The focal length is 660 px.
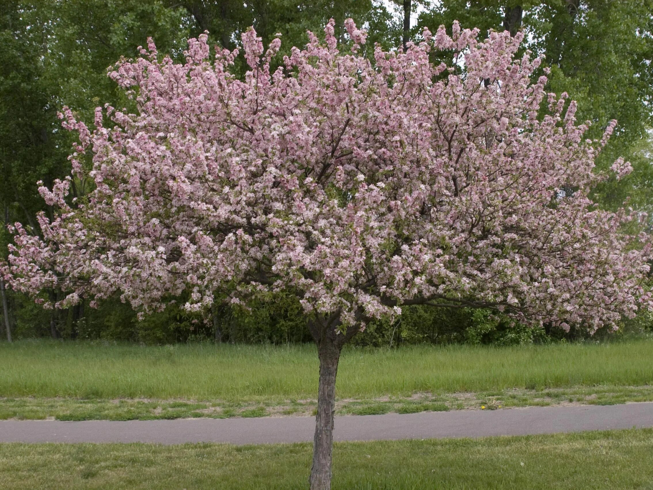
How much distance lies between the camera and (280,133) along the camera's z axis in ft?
18.2

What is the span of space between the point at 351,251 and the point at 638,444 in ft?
18.7

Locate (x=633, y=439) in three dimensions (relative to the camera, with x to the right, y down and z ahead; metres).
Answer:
(4.06, 2.56, 8.59)

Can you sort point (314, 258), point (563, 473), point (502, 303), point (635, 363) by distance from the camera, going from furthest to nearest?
point (635, 363), point (563, 473), point (502, 303), point (314, 258)

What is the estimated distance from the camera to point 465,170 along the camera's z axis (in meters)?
5.96

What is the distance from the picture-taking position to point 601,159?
17779mm

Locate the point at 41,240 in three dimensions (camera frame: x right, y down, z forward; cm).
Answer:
(-282, -4, 657)

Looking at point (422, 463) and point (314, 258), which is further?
point (422, 463)

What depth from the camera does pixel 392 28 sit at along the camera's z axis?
21739 mm

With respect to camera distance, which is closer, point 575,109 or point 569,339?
point 575,109

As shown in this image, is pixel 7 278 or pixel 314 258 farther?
pixel 7 278

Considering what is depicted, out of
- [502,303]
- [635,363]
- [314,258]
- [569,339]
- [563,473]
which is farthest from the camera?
[569,339]

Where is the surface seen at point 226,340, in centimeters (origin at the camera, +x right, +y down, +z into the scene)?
(-360, 345, 2385)

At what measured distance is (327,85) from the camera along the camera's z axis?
582 cm

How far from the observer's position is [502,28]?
19981mm

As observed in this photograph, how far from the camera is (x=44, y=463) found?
793cm

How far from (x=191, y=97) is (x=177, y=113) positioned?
235mm

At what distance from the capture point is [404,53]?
21.6 feet

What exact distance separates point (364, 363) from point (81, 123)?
10726 millimetres

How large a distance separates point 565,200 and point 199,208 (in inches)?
149

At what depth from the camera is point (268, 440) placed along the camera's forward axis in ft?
29.8

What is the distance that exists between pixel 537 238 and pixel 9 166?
2352 centimetres

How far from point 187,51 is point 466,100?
10.4ft
